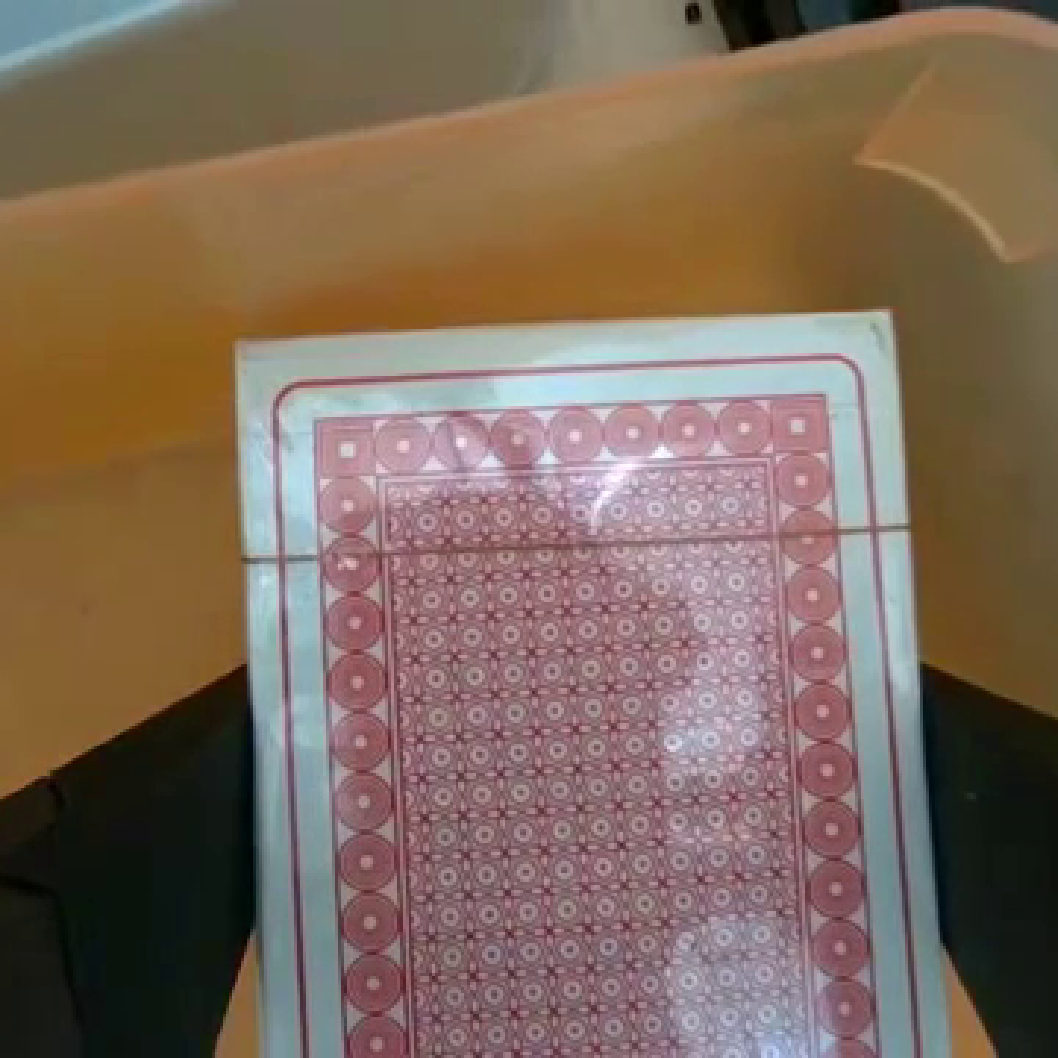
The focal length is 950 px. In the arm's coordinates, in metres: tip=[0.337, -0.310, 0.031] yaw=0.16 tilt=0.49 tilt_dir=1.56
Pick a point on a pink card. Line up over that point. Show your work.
Pink card: at (595, 853)
Where the gripper would land: (578, 697)
Offset right in the image: about -0.002 m
Offset up in the image: about -0.014 m
Image right, in the arm's axes = (cos(yaw), sin(yaw)) = (cos(0.16), sin(0.16)) = (0.987, 0.159)
Image up, in the arm's axes = (-sin(yaw), cos(yaw)) = (-0.159, 0.987)
Move = offset right * image right + offset up * image up = -0.002 * (0.987, 0.159) + (-0.014) * (-0.159, 0.987) = (0.000, -0.014) m
New position = tip + move = (0.337, -0.310) + (0.000, -0.014) = (0.337, -0.324) m
Distance to move = sqrt(0.000^2 + (-0.014)^2) = 0.014 m
Lined up already (within 0.02 m)? 0.014 < 0.02, so yes
